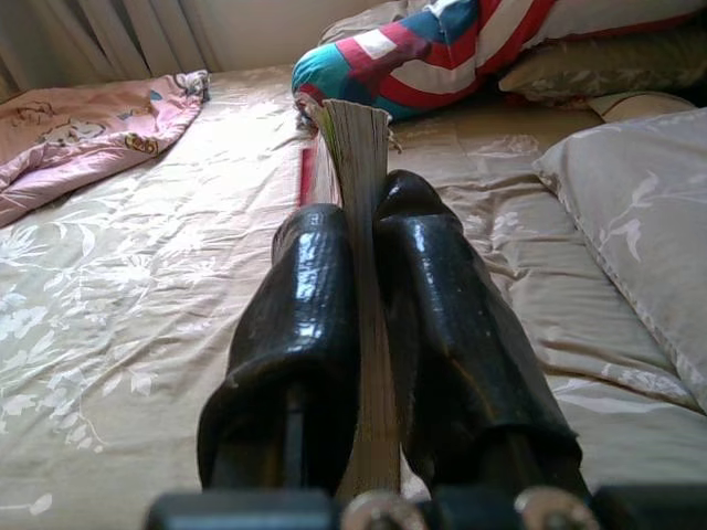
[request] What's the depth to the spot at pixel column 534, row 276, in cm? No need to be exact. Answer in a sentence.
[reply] The camera sees the spot at pixel column 534, row 276 at a depth of 61 centimeters.
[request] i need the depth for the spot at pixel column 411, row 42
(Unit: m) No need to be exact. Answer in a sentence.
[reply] The spot at pixel column 411, row 42 appears at a camera distance of 0.92 meters.
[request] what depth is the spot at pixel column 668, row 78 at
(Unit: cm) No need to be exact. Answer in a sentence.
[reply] The camera sees the spot at pixel column 668, row 78 at a depth of 89 centimeters.
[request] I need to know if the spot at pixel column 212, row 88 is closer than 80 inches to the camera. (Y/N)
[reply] Y.
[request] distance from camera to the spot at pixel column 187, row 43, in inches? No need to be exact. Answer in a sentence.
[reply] From where the picture was taken, the spot at pixel column 187, row 43 is about 58 inches away.
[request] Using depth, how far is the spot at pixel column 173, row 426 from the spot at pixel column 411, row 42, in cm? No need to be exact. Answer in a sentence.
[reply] The distance from the spot at pixel column 173, row 426 to the spot at pixel column 411, row 42 is 84 centimeters.
